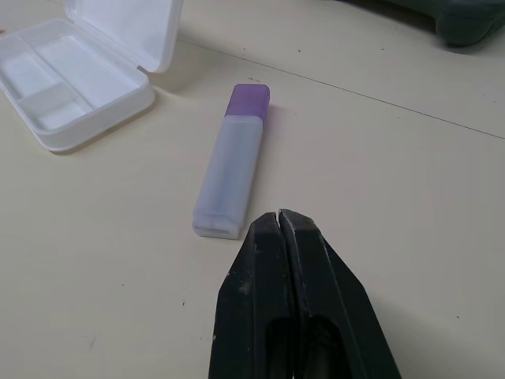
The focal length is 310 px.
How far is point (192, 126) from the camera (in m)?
0.209
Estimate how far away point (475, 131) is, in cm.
20.0
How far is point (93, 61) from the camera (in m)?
0.267
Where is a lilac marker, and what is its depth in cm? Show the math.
Pixel: (231, 166)
Opposite edges: (211, 155), (254, 165)
Span in the image = sqrt((254 - 211)^2 + (165 - 155)^2) = 44 px
Real span ≈ 2.6 cm
Distance from the camera = focal length * real span / span in the image = 310 * 2.6 / 44 = 18.3 cm
